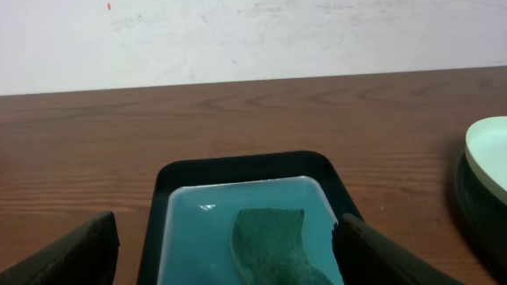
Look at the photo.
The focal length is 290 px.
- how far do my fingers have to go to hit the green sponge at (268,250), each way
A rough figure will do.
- 0.04 m right, 0.12 m down and 0.09 m forward
